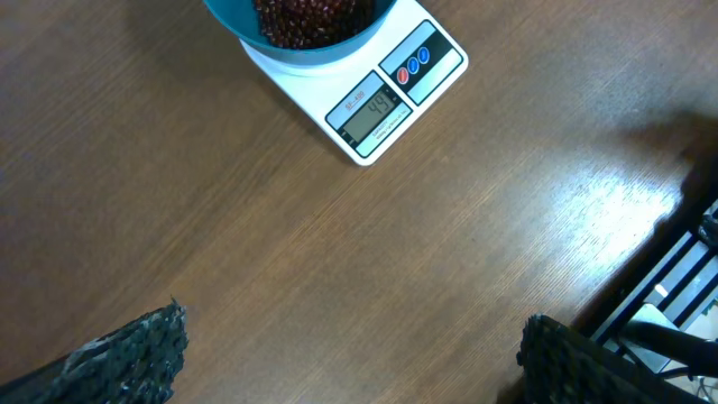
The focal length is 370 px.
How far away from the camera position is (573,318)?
0.36m

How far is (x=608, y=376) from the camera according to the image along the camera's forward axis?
2.66 inches

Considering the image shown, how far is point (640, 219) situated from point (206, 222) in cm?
43.3

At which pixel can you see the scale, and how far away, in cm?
[387, 94], 35.0 cm

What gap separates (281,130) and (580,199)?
1.014 ft

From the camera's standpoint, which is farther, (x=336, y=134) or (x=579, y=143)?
(x=579, y=143)

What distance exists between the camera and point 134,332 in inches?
3.00

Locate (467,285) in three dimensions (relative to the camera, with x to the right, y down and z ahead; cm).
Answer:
(10.5, 8.1, 35.7)

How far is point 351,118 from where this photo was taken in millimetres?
347

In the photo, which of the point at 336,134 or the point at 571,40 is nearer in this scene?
the point at 336,134

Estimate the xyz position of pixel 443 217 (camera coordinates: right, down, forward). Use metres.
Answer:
(0.083, 0.014, 0.361)

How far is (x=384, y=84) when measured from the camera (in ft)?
1.15

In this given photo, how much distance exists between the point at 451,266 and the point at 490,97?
0.18m

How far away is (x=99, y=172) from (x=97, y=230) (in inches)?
2.29

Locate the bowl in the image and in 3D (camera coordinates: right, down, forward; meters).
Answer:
(297, 28), at (-0.056, -0.156, 0.325)

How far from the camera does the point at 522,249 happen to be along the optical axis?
1.181ft

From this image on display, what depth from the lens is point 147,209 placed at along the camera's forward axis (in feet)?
1.18

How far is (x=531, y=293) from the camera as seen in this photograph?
1.171ft
